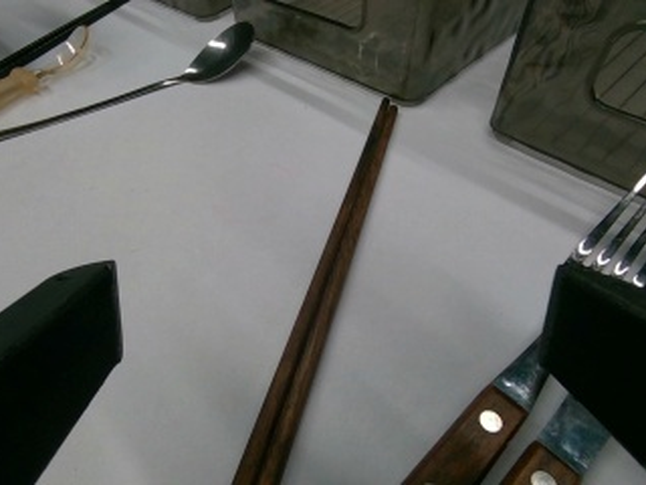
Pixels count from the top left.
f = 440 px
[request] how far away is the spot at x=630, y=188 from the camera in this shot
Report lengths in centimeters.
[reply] 18.7 cm or so.
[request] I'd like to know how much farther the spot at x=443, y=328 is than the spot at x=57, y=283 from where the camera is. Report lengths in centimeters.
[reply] The spot at x=443, y=328 is farther by 8.3 cm.
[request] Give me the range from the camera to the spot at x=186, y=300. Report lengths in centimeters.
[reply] The depth is 16.4 cm.
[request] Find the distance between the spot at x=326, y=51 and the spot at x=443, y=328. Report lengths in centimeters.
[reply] About 17.1 cm, straight-line.
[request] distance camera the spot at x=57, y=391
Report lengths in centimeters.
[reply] Depth: 6.3 cm.
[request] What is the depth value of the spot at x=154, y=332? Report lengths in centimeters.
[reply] 15.6 cm from the camera.
